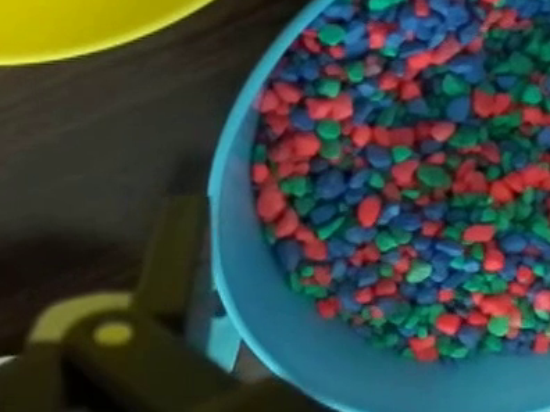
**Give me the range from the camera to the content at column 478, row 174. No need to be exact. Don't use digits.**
thirty-two centimetres

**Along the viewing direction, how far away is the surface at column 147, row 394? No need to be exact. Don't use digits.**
ten centimetres

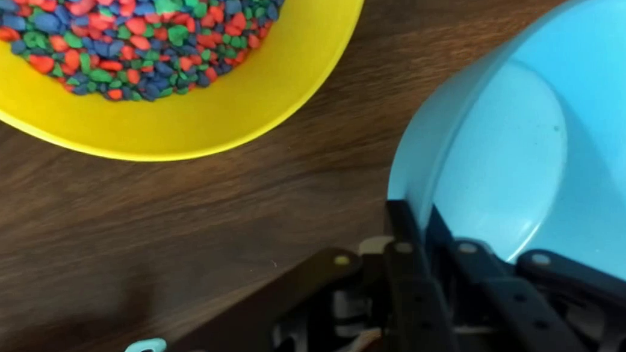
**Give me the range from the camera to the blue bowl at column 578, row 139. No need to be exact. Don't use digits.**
twenty-two centimetres

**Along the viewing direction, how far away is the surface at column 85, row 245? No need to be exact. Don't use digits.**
twenty-five centimetres

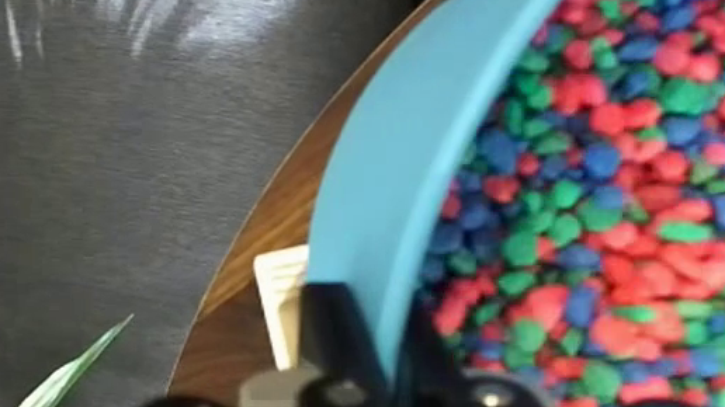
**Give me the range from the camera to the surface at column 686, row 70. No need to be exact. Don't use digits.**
twenty-three centimetres

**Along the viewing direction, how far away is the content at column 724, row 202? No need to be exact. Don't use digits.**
twenty-three centimetres

